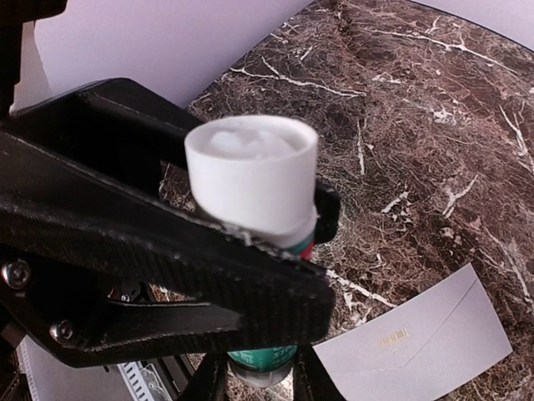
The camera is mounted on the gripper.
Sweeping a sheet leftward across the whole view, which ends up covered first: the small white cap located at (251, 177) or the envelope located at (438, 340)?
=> the envelope
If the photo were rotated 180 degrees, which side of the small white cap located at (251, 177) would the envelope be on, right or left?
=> left
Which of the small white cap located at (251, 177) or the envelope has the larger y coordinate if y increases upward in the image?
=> the small white cap
